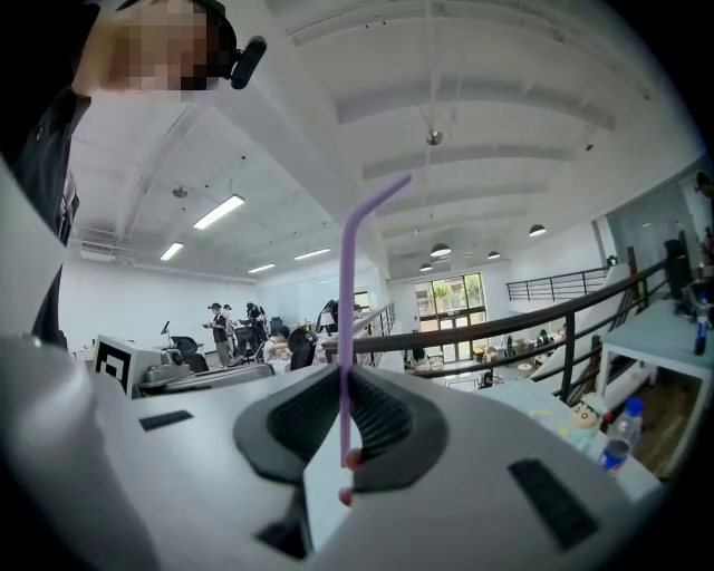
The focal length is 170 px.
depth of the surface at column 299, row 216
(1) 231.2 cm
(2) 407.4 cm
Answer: (2)
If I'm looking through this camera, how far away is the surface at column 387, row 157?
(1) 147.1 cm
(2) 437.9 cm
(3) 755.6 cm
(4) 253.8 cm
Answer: (4)
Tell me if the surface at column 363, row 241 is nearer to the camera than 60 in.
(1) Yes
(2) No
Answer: (2)
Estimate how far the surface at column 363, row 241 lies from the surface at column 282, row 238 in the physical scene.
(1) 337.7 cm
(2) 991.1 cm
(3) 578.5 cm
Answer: (1)
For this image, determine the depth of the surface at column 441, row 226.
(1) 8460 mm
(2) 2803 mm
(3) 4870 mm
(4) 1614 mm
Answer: (3)
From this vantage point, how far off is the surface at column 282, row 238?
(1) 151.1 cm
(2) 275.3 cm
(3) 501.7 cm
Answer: (3)
